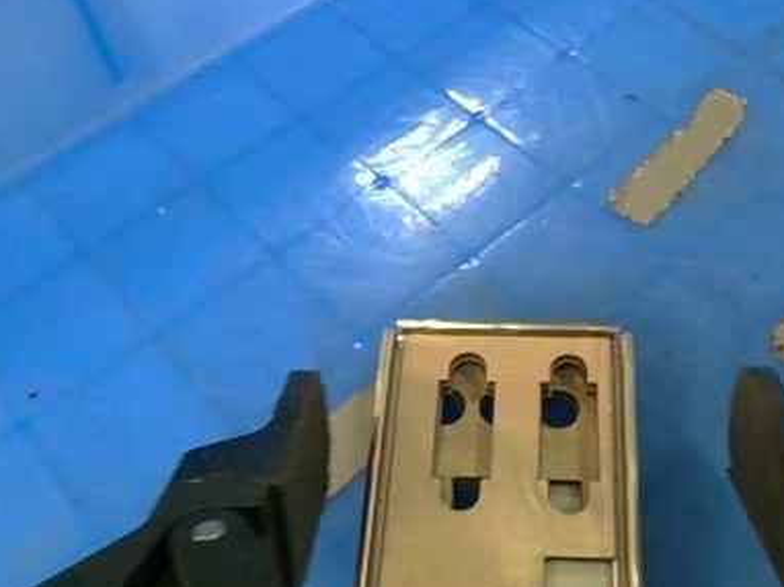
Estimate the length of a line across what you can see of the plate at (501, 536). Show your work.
Physical size ≈ 4.8 cm
Opposite edges: (362, 559), (637, 555)
Size in the image = √((637 - 362)² + (559 - 555)²) = 275 px
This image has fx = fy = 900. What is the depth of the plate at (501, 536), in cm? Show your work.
Distance from the camera = focal length × physical size / size in the image = 900 × 4.8 / 275 = 15.7 cm
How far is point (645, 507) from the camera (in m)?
0.17
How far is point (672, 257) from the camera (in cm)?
19.9
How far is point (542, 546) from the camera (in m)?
0.16
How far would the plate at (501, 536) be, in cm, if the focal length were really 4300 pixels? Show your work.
Distance from the camera = focal length × physical size / size in the image = 4300 × 4.8 / 275 = 75.1 cm
